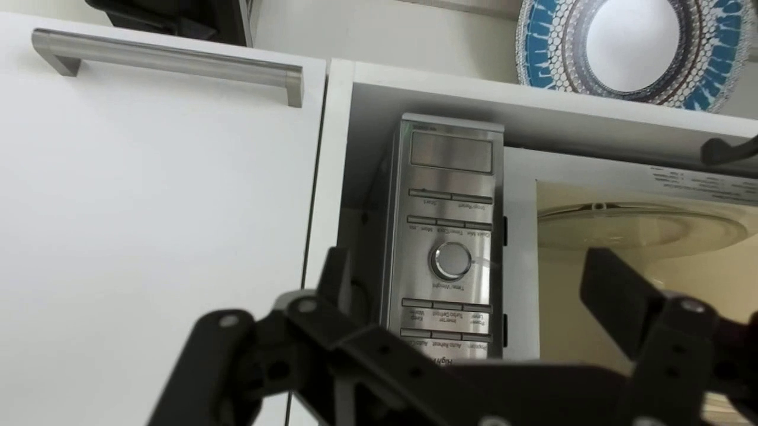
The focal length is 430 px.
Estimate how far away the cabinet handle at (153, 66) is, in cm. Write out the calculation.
Actual size ~ 17.2 cm
Edge pixels: (35, 49), (303, 88)
Apparent size = sqrt((303 - 35)**2 + (88 - 49)**2) = 271 px
Distance from the camera = focal length * actual size / apparent size = 430 * 17.2 / 271 = 27.3 cm
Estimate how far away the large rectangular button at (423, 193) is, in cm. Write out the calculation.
Actual size ~ 3.3 cm
Edge pixels: (408, 192), (451, 196)
Apparent size = sqrt((451 - 408)**2 + (196 - 192)**2) = 43 px
Distance from the camera = focal length * actual size / apparent size = 430 * 3.3 / 43 = 33.0 cm
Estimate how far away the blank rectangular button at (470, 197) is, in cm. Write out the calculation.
Actual size ~ 3.3 cm
Edge pixels: (451, 196), (493, 200)
Apparent size = sqrt((493 - 451)**2 + (200 - 196)**2) = 42 px
Distance from the camera = focal length * actual size / apparent size = 430 * 3.3 / 42 = 33.8 cm
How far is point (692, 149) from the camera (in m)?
0.41
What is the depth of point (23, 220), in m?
0.28
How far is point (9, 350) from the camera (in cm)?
26.2
